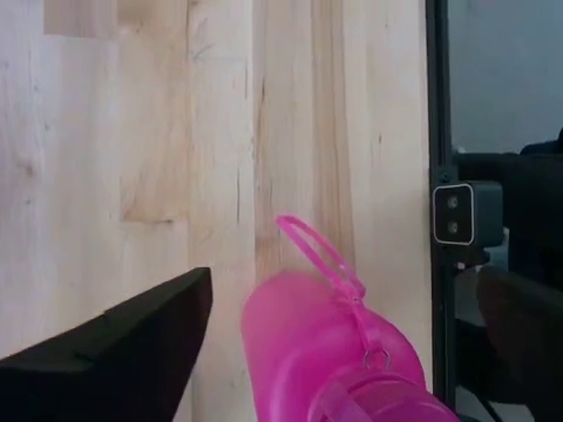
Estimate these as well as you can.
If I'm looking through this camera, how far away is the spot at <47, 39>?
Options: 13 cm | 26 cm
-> 26 cm
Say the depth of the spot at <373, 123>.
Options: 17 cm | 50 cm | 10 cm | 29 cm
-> 29 cm
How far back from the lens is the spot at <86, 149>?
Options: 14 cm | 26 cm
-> 26 cm
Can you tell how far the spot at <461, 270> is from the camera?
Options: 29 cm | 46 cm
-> 29 cm
